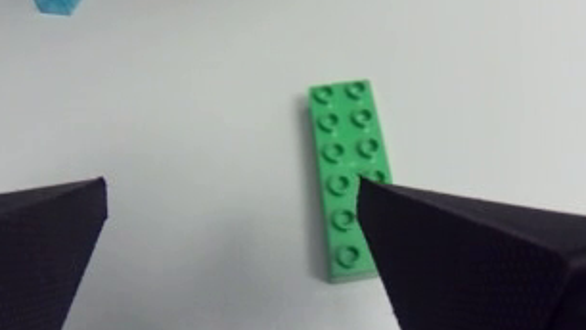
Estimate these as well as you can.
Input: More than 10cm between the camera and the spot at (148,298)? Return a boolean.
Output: true
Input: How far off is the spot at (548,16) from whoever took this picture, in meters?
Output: Somewhere near 0.251m.
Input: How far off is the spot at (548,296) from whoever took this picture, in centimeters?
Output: Roughly 4.8cm.
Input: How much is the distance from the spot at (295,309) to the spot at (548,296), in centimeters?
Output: roughly 15.1cm
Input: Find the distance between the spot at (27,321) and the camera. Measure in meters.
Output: Looks like 0.070m.
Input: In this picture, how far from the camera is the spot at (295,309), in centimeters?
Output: The camera is 18.9cm from the spot at (295,309).
